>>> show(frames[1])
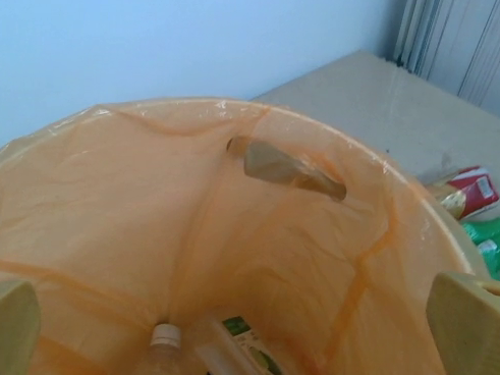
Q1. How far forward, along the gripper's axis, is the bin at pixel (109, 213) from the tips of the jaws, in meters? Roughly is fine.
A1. ~0.18 m

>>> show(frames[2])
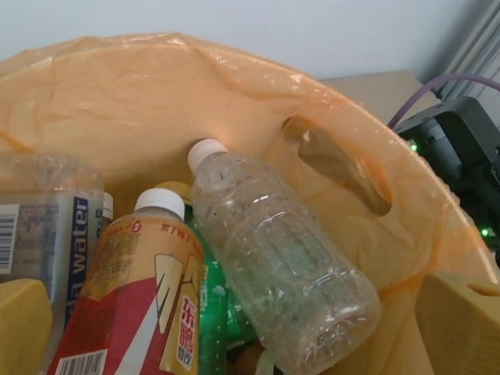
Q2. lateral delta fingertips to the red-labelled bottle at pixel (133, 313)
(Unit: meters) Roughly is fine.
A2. 0.04 m to the left

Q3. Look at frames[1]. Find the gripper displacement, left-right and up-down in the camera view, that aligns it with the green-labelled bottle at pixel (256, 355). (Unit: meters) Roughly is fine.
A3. 0.03 m to the right, then 0.28 m down

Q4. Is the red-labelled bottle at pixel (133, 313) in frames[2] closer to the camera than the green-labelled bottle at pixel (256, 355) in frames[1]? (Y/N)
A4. Y

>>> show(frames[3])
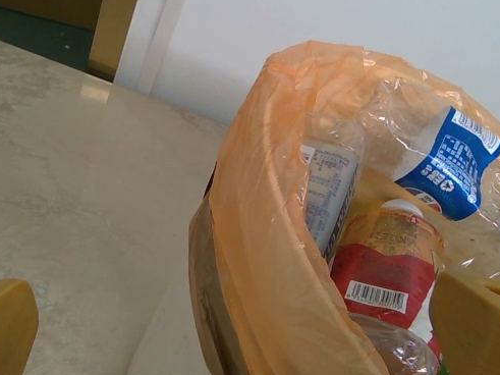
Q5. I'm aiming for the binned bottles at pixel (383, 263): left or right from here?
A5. right

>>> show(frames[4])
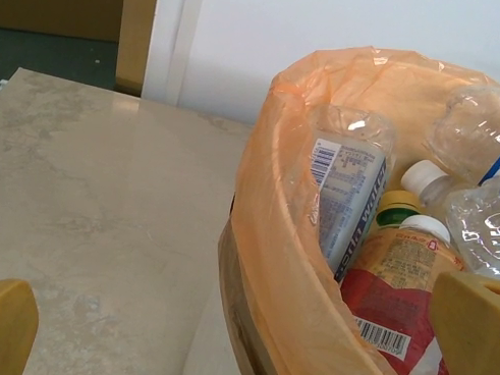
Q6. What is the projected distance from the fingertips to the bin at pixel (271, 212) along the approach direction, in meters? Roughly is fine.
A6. ~0.05 m

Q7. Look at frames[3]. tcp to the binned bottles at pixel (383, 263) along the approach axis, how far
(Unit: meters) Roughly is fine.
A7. ~0.08 m

